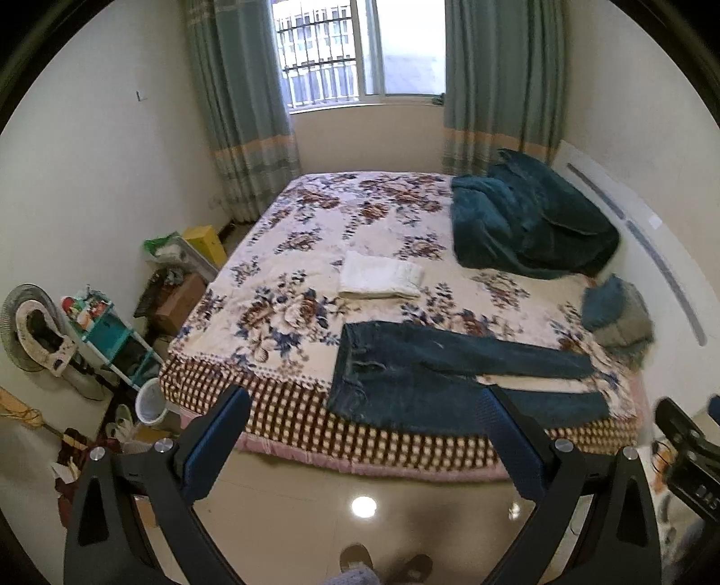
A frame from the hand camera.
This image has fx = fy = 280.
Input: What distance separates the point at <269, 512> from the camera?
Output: approximately 34.2in
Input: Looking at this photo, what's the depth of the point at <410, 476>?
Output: approximately 24.7in
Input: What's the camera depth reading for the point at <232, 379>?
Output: approximately 30.1in
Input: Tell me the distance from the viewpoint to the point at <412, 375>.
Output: approximately 29.2in
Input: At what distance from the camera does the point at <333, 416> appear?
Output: approximately 26.6in
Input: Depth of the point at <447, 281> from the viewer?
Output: approximately 39.0in
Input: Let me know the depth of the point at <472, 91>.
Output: approximately 48.2in
